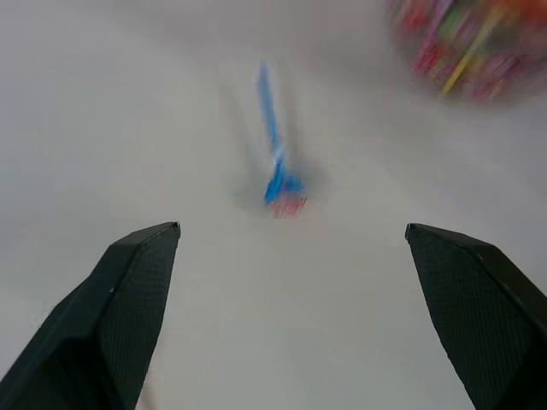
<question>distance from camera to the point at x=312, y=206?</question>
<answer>225 millimeters.</answer>
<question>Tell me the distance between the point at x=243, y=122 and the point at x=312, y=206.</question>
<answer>77 millimeters.</answer>
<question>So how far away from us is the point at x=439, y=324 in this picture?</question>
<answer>84 millimeters.</answer>
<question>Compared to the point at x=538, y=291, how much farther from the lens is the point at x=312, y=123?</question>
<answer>176 millimeters.</answer>
